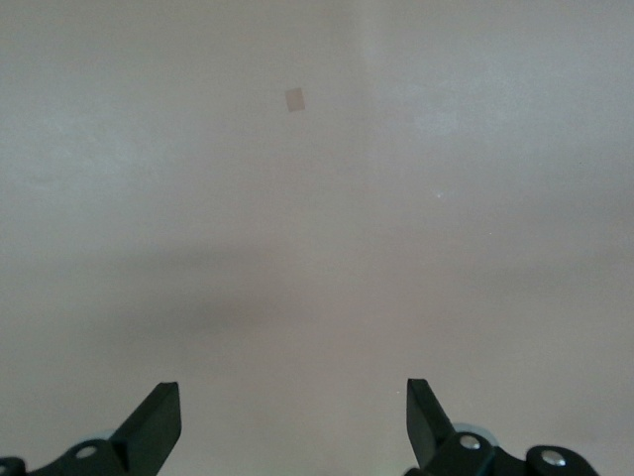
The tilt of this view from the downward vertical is 11°.
